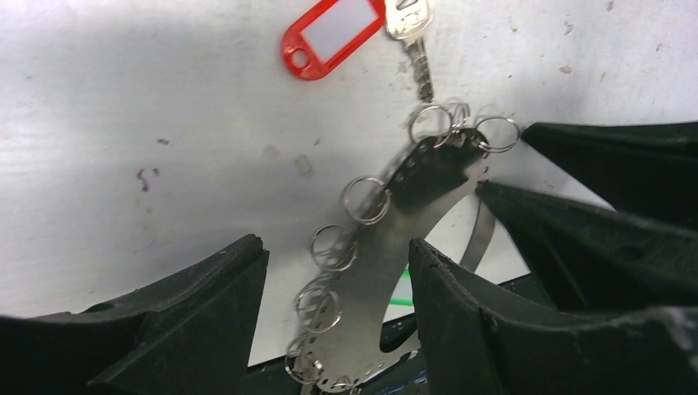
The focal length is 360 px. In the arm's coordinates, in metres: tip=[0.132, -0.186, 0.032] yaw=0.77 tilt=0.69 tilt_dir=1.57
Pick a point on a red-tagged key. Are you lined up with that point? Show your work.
Red-tagged key: at (340, 22)
Spot straight below the gripper: (311, 219)
Gap right in the image ≈ 0.014 m
Gap up in the image ≈ 0.084 m
Image right, in the arm's axes = (cos(yaw), sin(yaw)) = (cos(0.77), sin(0.77)) = (0.718, 0.696)
Image up, in the arm's axes = (-sin(yaw), cos(yaw)) = (-0.696, 0.718)
Move = gap right · image right + gap up · image up = 0.014 · (0.718, 0.696) + 0.084 · (-0.696, 0.718) = (-0.048, 0.070) m
Target = tip + move = (0.132, -0.186) + (-0.048, 0.070) = (0.084, -0.116) m
Length of the move = √((-0.048)² + 0.070²) = 0.085 m
Lined up (within 0.02 m)? 0.085 ≥ 0.02, so no
